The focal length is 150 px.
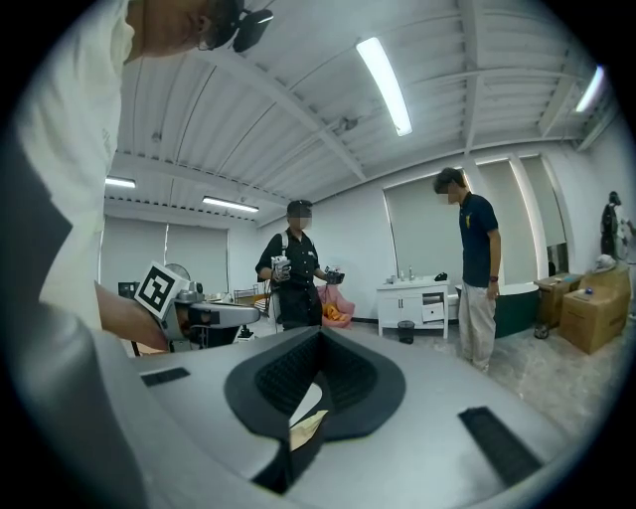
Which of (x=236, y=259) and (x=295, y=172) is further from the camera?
(x=236, y=259)

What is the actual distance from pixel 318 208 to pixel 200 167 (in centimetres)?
268.7

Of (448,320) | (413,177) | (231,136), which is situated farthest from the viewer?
(413,177)

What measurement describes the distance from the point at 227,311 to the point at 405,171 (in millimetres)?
3401

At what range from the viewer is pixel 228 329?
8.05 inches

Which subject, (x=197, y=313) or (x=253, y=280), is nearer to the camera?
(x=197, y=313)

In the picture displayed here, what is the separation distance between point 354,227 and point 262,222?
10.468ft

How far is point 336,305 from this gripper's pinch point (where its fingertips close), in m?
2.310

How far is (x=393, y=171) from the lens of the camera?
243.4 centimetres

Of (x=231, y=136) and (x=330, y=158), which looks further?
(x=330, y=158)

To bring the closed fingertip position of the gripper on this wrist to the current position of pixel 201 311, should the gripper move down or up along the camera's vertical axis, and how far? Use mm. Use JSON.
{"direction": "down", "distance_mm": 43}

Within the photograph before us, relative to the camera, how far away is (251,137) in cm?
168.9

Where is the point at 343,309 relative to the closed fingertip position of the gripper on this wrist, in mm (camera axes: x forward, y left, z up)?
(2002, -374, -842)

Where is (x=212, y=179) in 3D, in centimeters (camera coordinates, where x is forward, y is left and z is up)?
(223.7, 194.6, 128.3)

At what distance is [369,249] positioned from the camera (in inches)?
115.05

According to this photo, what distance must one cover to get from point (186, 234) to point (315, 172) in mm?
3837

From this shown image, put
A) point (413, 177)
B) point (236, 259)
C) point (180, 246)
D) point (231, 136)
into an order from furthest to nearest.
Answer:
point (236, 259) → point (180, 246) → point (413, 177) → point (231, 136)

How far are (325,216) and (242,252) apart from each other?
3.004 meters

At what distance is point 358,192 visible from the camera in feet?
10.185

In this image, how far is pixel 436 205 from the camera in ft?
7.248

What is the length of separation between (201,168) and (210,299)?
3522mm

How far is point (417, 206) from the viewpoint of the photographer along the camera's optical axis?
2.418 m

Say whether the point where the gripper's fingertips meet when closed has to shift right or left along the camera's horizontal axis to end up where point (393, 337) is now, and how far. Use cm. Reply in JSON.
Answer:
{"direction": "right", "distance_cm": 115.6}

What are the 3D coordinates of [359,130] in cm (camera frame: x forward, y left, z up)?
(176.3, -58.1, 170.3)

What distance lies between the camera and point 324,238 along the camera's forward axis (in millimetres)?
3537

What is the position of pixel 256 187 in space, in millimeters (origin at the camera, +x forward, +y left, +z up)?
(2981, 1348, 1358)

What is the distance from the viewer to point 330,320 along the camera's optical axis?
2.002m
